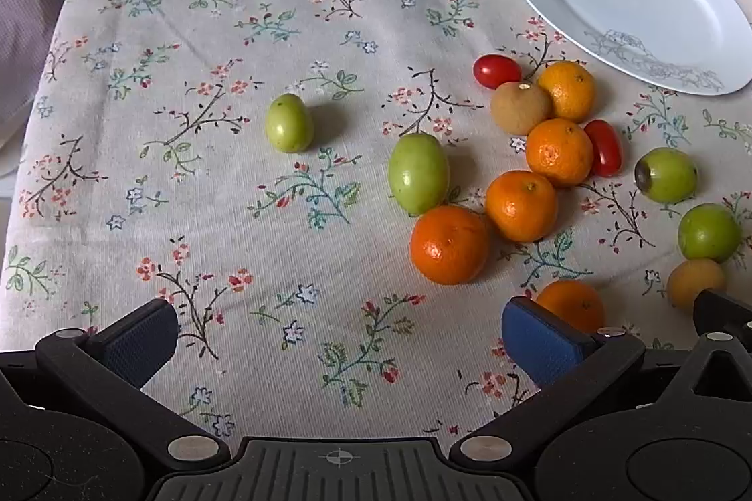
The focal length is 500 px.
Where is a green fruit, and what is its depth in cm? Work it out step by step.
Location: (419, 174)
Edges: (388, 176), (449, 172)
Apparent size = sqrt((449 - 388)^2 + (176 - 172)^2) = 61 px
Physical size ≈ 2.7 cm
Distance from the camera = focal length * physical size / apparent size = 500 * 2.7 / 61 = 22.1 cm
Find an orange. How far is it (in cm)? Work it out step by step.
Location: (520, 198)
Edges: (521, 170), (521, 242)
Apparent size = 242 - 170 = 72 px
Physical size ≈ 3.1 cm
Distance from the camera = focal length * physical size / apparent size = 500 * 3.1 / 72 = 21.5 cm
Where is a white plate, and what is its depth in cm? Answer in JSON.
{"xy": [639, 5], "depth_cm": 30.2}
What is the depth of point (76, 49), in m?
0.300
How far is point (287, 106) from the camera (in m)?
0.237
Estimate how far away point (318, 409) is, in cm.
17.8
